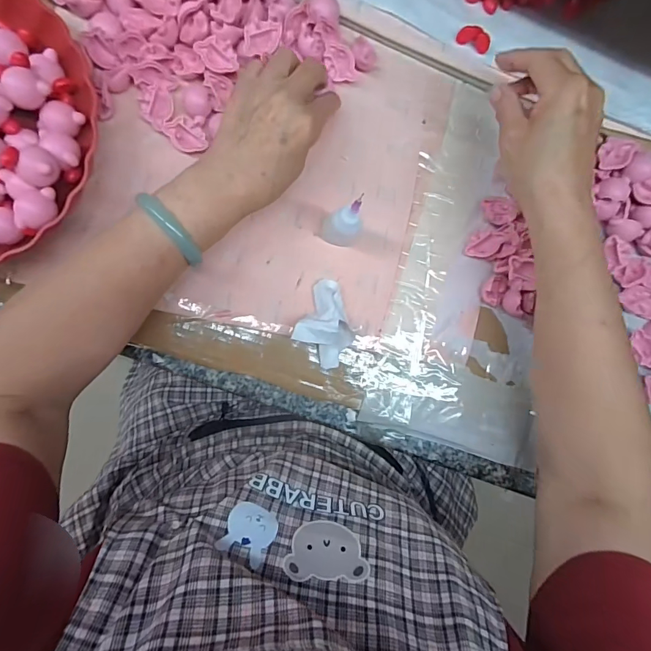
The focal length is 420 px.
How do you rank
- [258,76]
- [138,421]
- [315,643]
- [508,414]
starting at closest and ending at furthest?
[315,643] → [258,76] → [508,414] → [138,421]

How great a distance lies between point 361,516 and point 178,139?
0.347 m

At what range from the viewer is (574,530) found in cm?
30.1

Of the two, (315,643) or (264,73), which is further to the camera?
(264,73)

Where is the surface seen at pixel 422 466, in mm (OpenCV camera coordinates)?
(110, 160, 474)

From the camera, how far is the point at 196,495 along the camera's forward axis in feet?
0.962

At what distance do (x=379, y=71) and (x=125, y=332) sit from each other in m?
0.340

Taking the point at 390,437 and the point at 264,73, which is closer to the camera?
the point at 264,73

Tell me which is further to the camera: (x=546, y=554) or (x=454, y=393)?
(x=454, y=393)

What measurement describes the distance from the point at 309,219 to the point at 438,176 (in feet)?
0.450

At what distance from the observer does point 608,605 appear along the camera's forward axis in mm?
243

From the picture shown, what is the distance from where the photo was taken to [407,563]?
27.1cm

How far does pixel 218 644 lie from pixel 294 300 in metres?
0.262

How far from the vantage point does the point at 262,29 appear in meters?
0.367

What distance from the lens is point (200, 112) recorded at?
1.225 ft

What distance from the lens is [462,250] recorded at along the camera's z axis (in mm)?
406

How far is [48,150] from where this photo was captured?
0.326 m

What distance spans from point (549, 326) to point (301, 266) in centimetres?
21.3

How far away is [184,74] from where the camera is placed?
1.237 ft

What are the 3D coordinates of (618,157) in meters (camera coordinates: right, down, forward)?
(0.282, -0.162, 0.403)

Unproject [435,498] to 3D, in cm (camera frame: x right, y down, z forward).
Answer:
(12.2, 19.3, 46.5)

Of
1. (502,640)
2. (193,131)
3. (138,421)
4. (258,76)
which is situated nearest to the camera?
(502,640)

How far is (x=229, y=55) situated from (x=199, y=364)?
275mm
